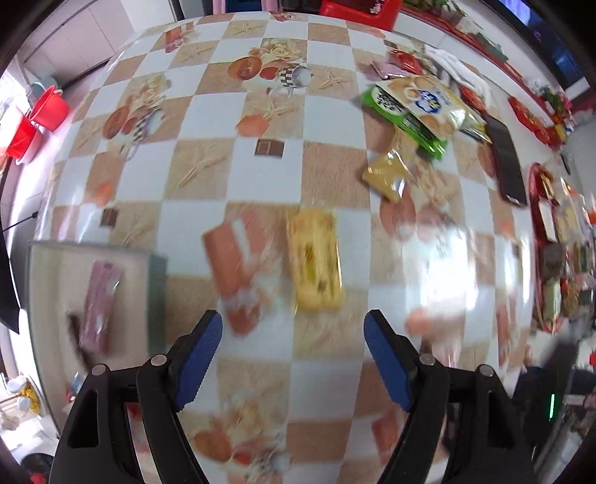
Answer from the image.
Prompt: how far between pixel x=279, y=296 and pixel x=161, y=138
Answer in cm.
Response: Taking depth into account, pixel x=279, y=296 and pixel x=161, y=138 are 20.3 centimetres apart.

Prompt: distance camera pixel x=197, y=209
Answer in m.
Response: Measured from the camera, pixel x=197, y=209 is 0.188 metres away.

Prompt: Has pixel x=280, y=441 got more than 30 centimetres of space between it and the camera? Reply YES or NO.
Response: NO

